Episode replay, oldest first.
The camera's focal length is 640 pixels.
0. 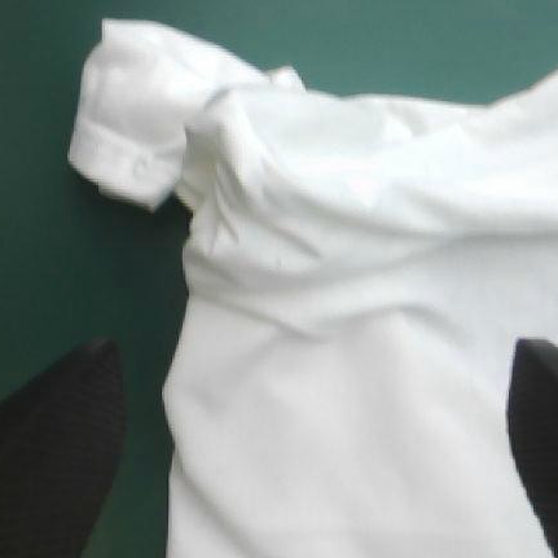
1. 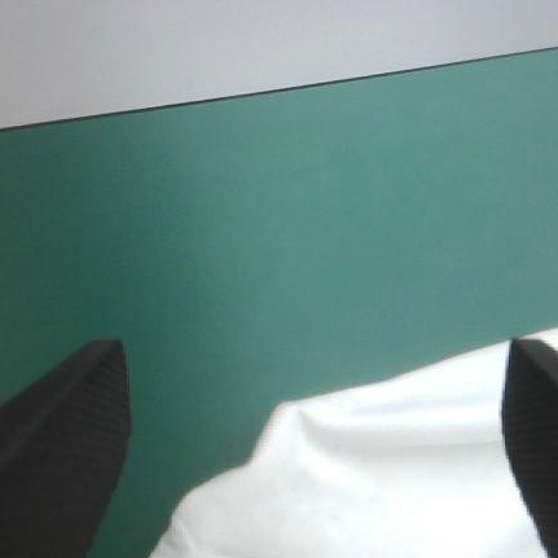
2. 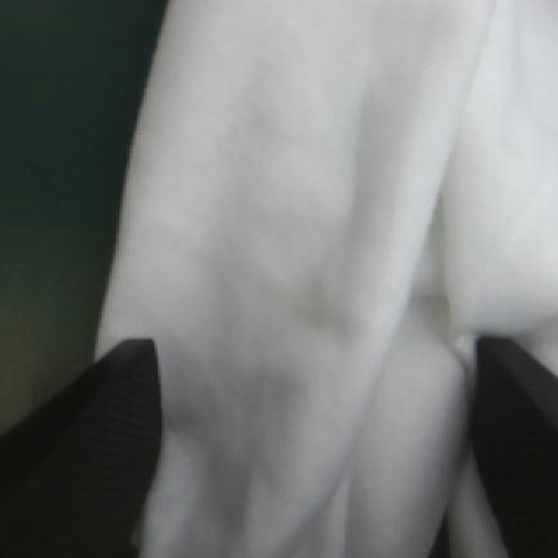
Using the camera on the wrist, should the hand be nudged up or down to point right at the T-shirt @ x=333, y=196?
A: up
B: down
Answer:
A
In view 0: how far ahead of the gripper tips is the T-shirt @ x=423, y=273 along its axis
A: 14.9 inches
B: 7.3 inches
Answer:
B
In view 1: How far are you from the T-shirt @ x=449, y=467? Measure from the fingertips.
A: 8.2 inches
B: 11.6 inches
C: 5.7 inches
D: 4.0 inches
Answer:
C
